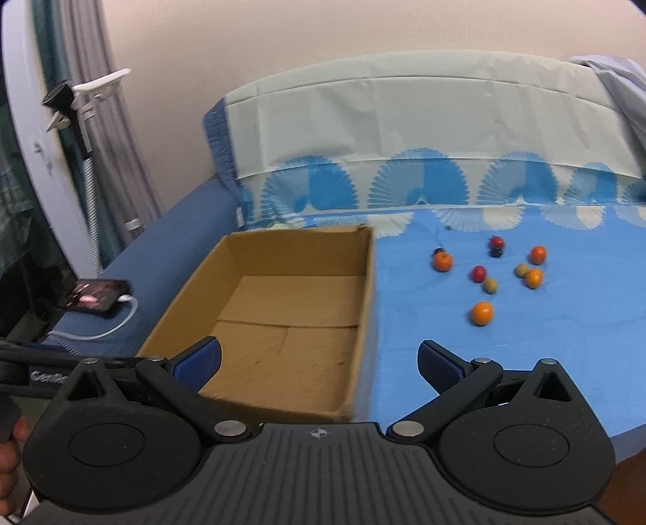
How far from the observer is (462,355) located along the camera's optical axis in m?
0.404

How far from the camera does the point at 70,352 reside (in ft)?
1.030

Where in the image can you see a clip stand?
[77, 109]

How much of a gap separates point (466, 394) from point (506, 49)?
3.460 feet

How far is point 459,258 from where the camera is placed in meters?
0.584

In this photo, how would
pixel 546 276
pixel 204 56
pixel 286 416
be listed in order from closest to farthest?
pixel 286 416 → pixel 546 276 → pixel 204 56

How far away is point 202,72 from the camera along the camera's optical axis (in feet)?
2.651

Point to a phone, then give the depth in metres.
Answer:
[95, 300], 0.388 metres

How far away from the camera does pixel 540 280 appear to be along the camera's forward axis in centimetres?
45.7

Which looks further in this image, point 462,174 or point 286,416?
point 462,174

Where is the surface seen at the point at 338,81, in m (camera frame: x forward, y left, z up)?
(0.663, -0.047, 0.478)

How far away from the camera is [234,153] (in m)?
0.780

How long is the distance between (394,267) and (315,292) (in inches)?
7.01

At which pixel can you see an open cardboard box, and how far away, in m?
(363,307), 0.349 m

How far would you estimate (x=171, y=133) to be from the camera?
3.119 feet

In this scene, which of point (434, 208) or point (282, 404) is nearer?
point (282, 404)

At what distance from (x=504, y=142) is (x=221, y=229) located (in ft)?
2.524

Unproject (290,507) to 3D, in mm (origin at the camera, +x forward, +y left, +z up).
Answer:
(36, 5, -37)

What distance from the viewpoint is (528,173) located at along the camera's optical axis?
657mm

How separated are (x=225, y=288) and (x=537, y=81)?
953 mm
